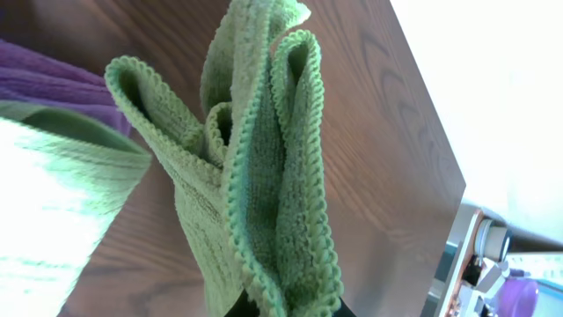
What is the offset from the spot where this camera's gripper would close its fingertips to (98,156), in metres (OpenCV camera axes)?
(-0.099, -0.035, 0.058)

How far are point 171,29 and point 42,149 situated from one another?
181mm

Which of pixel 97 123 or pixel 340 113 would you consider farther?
pixel 340 113

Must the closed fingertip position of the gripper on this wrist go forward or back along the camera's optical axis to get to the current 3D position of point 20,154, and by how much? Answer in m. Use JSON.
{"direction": "forward", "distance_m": 0.028}

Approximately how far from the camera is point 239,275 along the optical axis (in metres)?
0.073

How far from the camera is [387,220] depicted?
66.8 cm

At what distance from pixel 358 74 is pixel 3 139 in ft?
1.502

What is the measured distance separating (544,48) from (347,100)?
370 millimetres

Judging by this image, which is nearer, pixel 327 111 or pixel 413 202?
pixel 327 111

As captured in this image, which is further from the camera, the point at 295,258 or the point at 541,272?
the point at 541,272

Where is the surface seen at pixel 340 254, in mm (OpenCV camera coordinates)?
(110, 185, 553)

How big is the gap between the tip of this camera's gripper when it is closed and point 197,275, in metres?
0.284

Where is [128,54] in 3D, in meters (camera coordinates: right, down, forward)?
(-0.135, -0.091, 0.247)

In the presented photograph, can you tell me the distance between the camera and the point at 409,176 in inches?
27.78

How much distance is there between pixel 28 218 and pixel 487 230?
1596 mm

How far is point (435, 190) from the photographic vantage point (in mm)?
851

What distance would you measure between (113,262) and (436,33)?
0.633 meters

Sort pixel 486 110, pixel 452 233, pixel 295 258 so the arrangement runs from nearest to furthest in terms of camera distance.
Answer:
pixel 295 258 < pixel 486 110 < pixel 452 233

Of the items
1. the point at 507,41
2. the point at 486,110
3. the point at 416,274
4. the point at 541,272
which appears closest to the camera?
the point at 507,41

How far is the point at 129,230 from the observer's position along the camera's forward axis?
276mm

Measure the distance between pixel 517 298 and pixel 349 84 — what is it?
170.2cm

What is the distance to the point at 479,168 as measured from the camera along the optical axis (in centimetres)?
95.3

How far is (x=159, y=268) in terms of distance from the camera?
0.305 metres

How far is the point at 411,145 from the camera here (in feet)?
2.230

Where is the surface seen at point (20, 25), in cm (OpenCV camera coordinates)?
(-18.4, -9.4, 19.9)

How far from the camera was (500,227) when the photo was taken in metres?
1.316

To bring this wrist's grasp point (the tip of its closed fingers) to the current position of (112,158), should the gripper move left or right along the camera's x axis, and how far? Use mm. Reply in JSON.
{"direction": "left", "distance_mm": 96}
